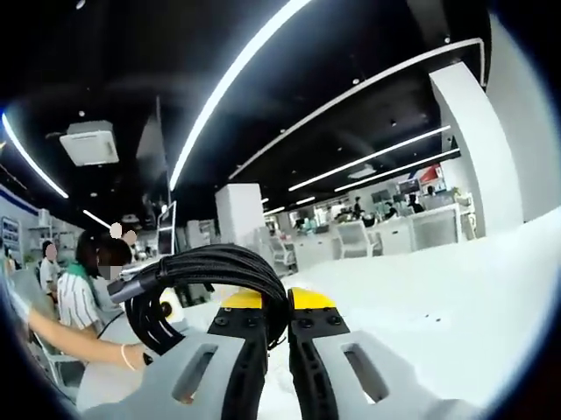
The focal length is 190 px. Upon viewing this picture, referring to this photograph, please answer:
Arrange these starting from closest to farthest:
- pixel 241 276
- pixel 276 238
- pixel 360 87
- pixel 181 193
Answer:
pixel 241 276 < pixel 360 87 < pixel 276 238 < pixel 181 193

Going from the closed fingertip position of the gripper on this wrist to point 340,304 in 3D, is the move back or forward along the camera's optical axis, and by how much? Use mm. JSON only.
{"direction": "forward", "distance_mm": 305}

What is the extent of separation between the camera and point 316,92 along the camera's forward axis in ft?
7.265

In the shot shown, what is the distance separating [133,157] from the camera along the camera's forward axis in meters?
2.582

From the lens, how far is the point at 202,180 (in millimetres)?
4642

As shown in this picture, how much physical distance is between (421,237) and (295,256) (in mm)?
2301

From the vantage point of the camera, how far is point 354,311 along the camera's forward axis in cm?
37.0

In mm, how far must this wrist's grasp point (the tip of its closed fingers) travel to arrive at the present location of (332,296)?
459

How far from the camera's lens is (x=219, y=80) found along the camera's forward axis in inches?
61.98

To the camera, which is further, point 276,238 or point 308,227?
point 308,227

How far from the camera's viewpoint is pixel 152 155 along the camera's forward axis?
2.238 feet

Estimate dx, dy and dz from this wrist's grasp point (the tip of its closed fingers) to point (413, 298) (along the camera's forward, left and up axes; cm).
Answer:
(19.2, -31.0, -15.9)

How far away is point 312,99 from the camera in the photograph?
7.739ft

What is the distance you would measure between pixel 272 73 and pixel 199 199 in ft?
14.455

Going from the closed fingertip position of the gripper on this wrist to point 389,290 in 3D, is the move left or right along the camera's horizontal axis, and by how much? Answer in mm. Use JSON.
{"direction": "right", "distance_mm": 296}

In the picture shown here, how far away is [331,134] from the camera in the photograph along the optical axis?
3348mm

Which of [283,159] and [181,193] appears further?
[181,193]

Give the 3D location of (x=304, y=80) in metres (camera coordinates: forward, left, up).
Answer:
(1.973, -0.328, 1.691)

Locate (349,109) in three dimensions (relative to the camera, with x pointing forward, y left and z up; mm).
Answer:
(2593, -1155, 1653)

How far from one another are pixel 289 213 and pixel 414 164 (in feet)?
13.646

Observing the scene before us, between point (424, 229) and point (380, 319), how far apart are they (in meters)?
1.152

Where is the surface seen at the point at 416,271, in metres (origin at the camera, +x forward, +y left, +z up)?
(0.464, -0.455, -0.207)

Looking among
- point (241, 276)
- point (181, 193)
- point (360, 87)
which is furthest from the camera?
point (181, 193)

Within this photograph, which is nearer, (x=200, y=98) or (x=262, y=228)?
(x=200, y=98)

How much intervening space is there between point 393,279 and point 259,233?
12.470ft

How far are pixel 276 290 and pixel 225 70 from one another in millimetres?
2131

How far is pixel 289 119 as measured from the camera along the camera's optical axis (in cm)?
282.9
